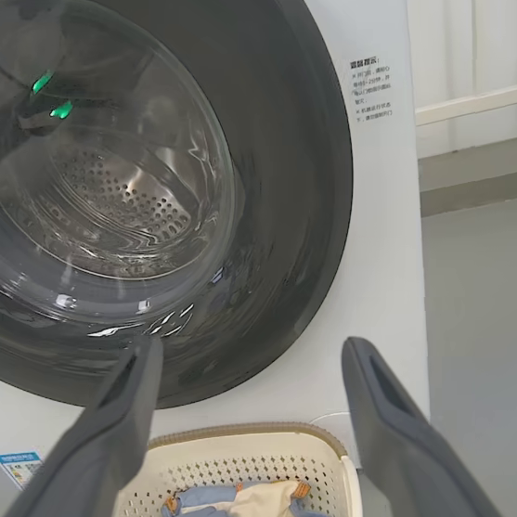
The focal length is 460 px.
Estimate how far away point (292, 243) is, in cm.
39.0
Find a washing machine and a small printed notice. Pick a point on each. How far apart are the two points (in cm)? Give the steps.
Washing machine: pixel (83, 129), depth ≈ 43.3 cm
Small printed notice: pixel (371, 83), depth ≈ 35.5 cm
Difference across the image ≈ 24.7 cm
Depth difference = 43.3 - 35.5 = 7.8 cm
Distance = √(difference across the image² + depth difference²) = √(24.7² + 7.8²) = 25.9 cm
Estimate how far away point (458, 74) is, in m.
1.146
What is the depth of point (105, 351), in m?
0.471
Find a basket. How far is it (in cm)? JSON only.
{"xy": [260, 452], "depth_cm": 55.2}
